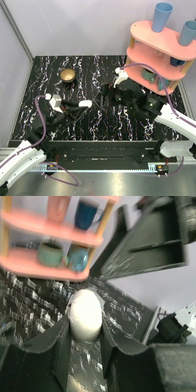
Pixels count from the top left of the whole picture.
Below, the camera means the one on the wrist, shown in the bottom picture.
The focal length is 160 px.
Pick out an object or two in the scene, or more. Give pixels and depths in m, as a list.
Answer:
- charging case (85, 310): 0.112 m

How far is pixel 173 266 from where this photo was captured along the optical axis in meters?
0.159

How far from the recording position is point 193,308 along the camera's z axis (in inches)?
18.92

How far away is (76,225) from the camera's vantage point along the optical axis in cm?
67.4

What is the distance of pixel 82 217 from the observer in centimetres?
64.1

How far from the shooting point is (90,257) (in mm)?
744

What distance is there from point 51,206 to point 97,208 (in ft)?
0.593

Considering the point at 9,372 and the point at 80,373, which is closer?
the point at 9,372

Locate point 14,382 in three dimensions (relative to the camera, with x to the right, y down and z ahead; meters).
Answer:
(-0.017, 0.018, 0.030)

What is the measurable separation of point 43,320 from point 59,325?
40.1cm

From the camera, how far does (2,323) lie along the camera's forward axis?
0.384m

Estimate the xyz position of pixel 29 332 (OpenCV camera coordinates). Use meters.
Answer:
(-0.188, 0.108, 0.425)

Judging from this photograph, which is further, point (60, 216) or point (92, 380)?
point (60, 216)

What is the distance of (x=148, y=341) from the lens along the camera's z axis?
57.3 centimetres

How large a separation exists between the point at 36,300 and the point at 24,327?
120mm

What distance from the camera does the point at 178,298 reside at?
2.559ft

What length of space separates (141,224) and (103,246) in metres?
0.710

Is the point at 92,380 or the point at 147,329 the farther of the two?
the point at 147,329
